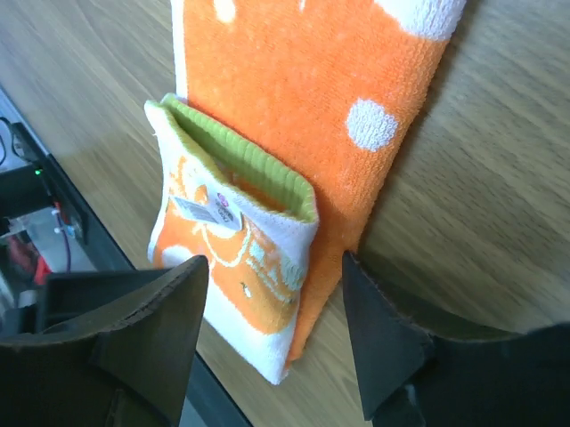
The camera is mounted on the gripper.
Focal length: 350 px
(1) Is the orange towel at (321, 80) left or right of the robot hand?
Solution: right
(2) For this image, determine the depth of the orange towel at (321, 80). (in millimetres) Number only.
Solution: 119
